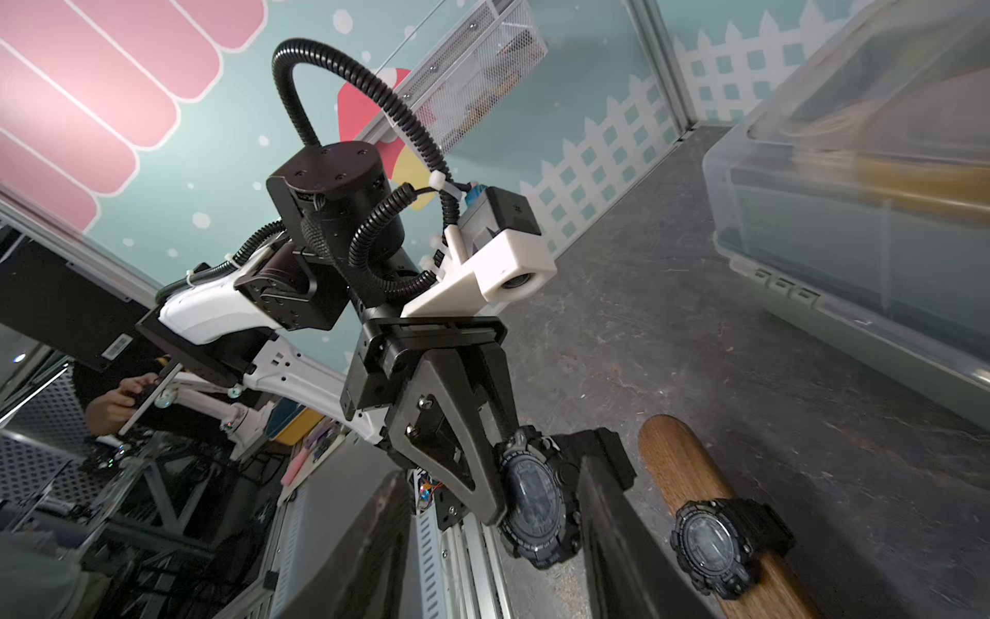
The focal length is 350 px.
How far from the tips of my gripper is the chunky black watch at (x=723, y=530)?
9.7 inches
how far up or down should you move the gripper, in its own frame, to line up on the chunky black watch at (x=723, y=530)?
6.2 inches down
